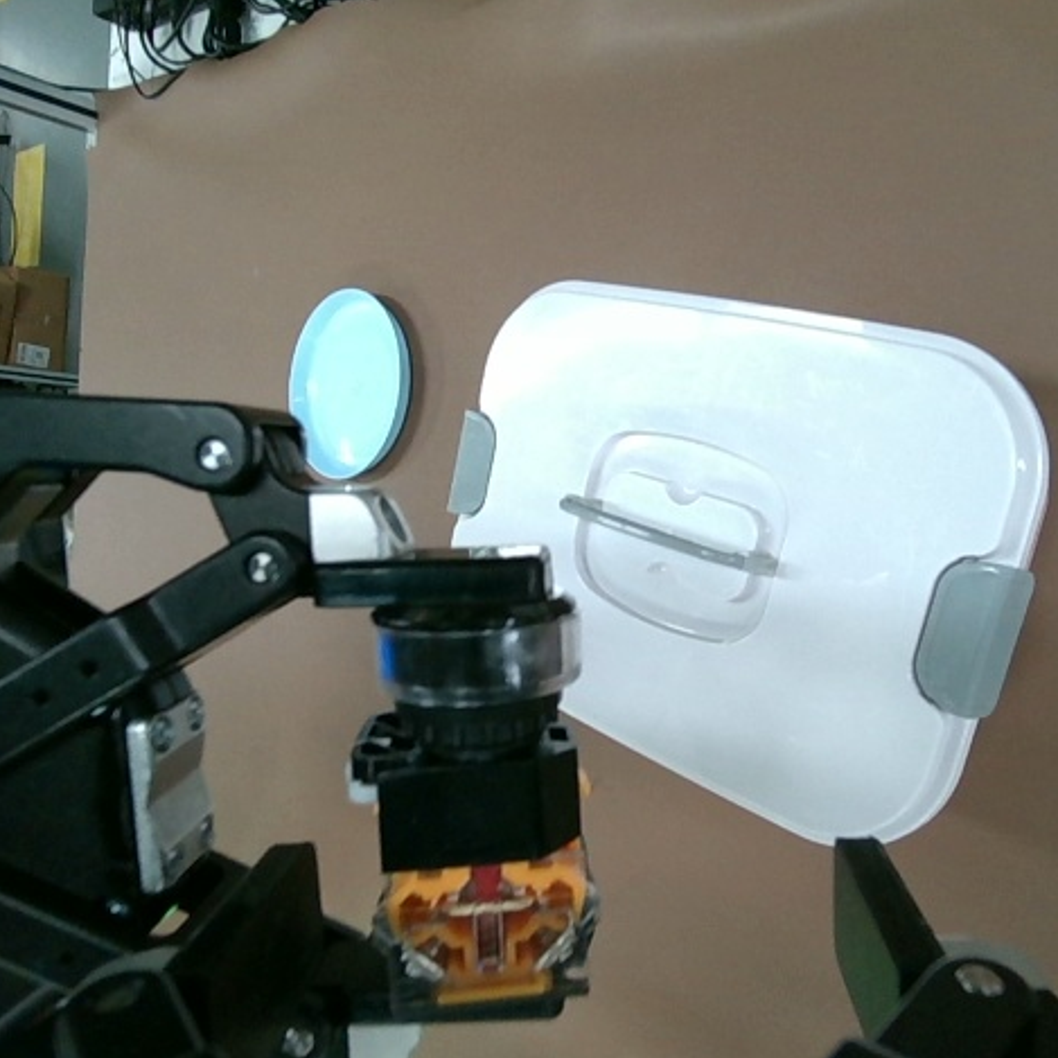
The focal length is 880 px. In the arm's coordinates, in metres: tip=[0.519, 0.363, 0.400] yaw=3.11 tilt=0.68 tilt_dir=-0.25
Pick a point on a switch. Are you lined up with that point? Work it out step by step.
Switch: pixel (474, 750)
Spot straight below the gripper: (577, 856)
Error right in the image ≈ 0.004 m
Error up in the image ≈ 0.026 m
Image right, in the arm's axes = (cos(yaw), sin(yaw)) = (cos(3.11), sin(3.11)) = (-1.000, 0.032)
Image up, in the arm's axes = (-sin(yaw), cos(yaw)) = (-0.032, -1.000)
Move = error right × image right + error up × image up = 0.004 × (-1.000, 0.032) + 0.026 × (-0.032, -1.000) = (-0.005, -0.026) m
New position = tip + move = (0.519, 0.363) + (-0.005, -0.026) = (0.514, 0.337) m
Length of the move = √((-0.005)² + (-0.026)²) = 0.026 m
Lined up (within 0.02 m)? 0.026 ≥ 0.02, so no
